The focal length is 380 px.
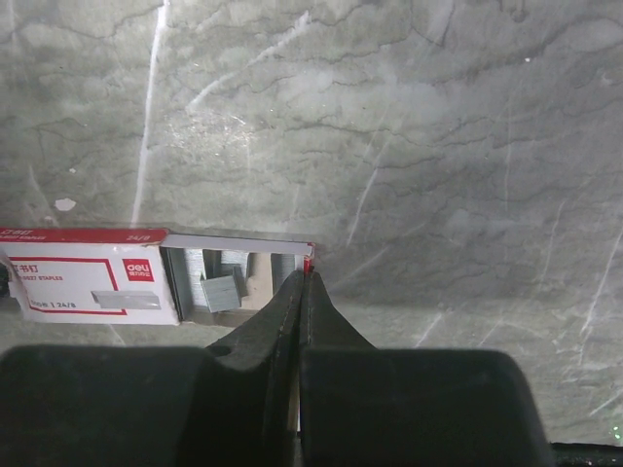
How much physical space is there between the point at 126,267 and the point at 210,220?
3.5 centimetres

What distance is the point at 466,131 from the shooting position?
0.119m

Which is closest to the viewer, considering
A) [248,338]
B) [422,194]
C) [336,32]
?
[248,338]

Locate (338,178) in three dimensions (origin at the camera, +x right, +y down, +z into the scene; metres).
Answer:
(0.007, -0.018, 0.129)

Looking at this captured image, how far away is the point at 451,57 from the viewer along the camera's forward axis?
0.109 m

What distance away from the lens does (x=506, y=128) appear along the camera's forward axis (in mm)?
118

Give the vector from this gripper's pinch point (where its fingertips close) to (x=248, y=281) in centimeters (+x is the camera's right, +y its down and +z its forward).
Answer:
(-2.2, 0.1, 0.1)

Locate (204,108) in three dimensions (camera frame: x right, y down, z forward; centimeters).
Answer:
(-3.6, -3.9, 12.0)

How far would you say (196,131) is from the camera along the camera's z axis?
4.88 inches

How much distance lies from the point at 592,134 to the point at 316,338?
0.106 meters

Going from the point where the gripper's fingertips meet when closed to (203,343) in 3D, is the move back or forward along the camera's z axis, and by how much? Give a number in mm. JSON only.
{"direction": "forward", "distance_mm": 25}

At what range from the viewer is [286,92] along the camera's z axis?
0.381ft

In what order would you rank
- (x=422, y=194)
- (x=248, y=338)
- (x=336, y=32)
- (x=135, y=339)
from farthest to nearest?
(x=135, y=339), (x=422, y=194), (x=336, y=32), (x=248, y=338)

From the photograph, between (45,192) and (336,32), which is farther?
(45,192)

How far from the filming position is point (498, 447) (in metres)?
0.029

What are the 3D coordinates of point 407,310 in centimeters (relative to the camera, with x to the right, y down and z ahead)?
(3.6, 3.3, 15.7)

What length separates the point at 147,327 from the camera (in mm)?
170

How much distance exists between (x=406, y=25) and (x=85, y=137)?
0.108 m

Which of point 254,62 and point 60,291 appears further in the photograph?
point 60,291

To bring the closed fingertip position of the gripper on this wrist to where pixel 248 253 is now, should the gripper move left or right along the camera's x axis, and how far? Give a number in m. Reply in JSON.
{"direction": "left", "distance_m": 0.021}

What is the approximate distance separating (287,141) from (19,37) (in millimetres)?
84

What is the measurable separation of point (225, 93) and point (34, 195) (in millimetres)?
84

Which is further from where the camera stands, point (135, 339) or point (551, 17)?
point (135, 339)

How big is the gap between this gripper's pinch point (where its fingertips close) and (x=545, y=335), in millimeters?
104

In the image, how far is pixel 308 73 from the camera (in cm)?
11.3

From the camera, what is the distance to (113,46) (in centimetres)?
11.2

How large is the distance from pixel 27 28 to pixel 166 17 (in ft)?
0.139
